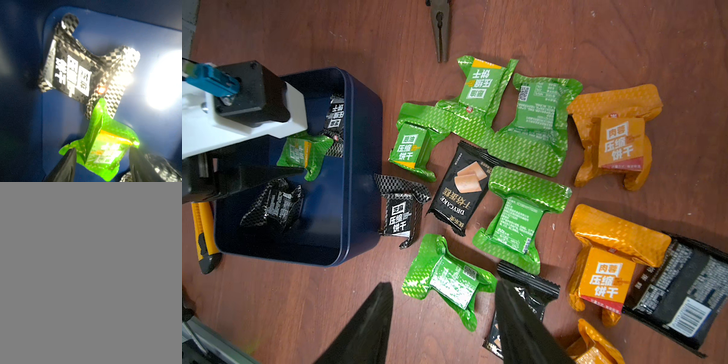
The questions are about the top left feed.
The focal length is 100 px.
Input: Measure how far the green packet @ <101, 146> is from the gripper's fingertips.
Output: 0.008 meters
